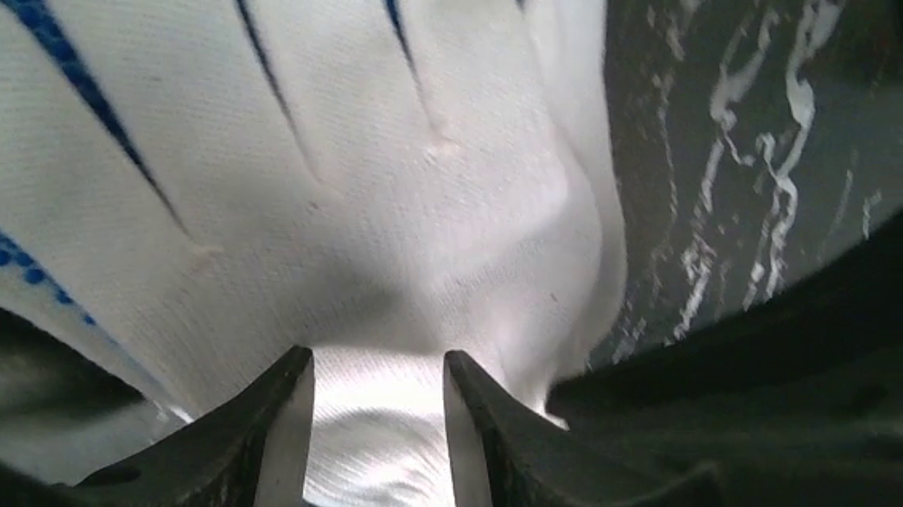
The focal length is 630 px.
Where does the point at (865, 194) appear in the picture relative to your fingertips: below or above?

above

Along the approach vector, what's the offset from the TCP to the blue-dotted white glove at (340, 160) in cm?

2.0 centimeters

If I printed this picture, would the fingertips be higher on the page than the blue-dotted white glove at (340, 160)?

no

